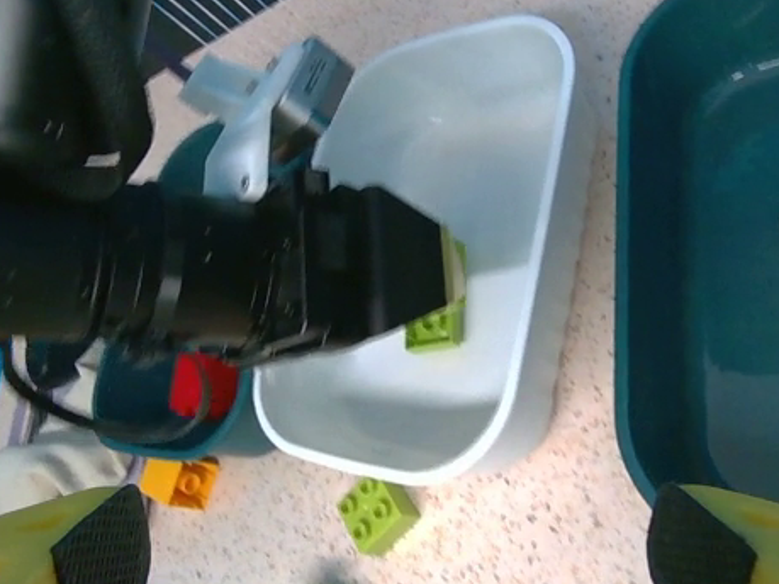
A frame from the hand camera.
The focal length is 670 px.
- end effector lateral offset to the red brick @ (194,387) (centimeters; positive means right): -13.4
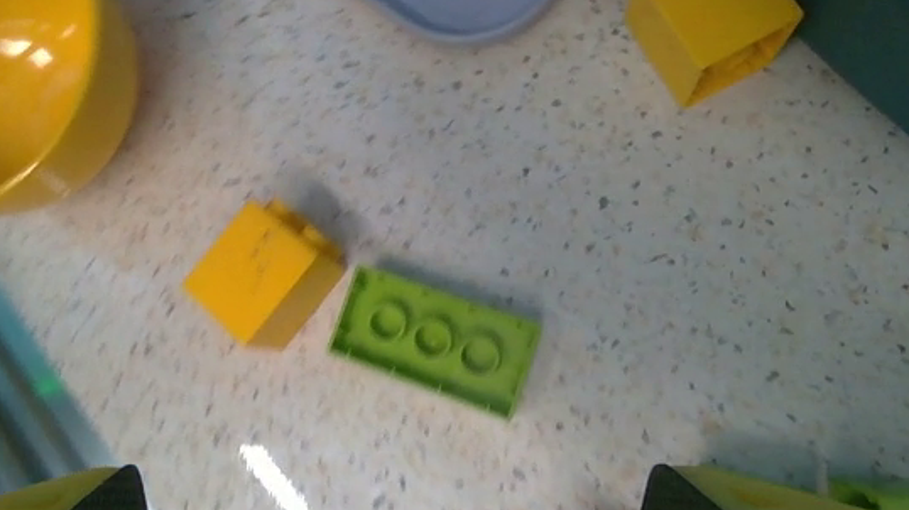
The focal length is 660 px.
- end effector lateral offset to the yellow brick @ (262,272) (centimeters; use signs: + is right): -4.1
